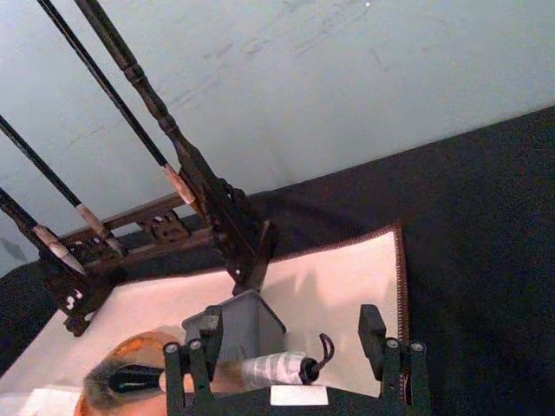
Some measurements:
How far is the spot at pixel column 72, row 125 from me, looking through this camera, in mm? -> The camera is 494 mm from the spot at pixel column 72, row 125.
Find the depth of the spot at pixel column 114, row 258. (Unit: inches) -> Somewhere near 15.1 in.
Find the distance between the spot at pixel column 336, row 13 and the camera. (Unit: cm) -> 31.8 cm or so.
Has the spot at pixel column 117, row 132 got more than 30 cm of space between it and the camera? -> yes
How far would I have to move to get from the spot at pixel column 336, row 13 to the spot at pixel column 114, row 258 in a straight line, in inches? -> Best guess: 13.6 in.
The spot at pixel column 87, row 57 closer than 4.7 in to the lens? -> no
